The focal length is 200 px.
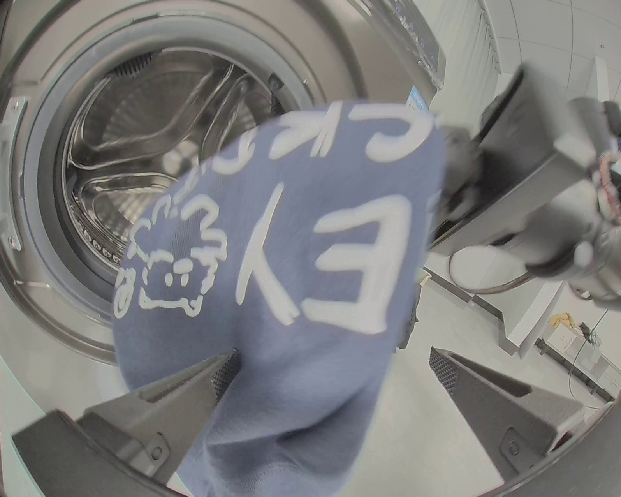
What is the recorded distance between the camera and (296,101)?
17.5 centimetres

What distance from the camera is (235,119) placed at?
1.292ft

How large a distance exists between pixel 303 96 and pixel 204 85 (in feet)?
1.021

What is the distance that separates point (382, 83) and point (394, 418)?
79.9 cm

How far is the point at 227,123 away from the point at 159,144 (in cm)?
14.9

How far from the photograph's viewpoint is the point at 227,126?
0.387 m

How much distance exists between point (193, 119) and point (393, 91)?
14.51 inches

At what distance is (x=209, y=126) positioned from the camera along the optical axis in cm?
35.9

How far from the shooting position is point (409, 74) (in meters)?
0.212

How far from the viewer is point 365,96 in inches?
8.08

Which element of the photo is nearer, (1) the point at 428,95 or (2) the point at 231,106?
(1) the point at 428,95

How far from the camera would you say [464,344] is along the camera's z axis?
96.9 centimetres

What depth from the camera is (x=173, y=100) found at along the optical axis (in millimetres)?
300

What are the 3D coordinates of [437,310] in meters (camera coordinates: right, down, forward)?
(0.944, 0.467, 1.302)

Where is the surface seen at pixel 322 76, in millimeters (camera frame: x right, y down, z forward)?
(8, -185, 176)

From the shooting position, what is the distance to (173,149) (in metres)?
0.347

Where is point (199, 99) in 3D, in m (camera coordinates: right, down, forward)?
(-0.229, -0.297, 0.327)

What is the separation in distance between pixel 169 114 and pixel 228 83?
0.137 metres

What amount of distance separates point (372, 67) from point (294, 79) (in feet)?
0.348
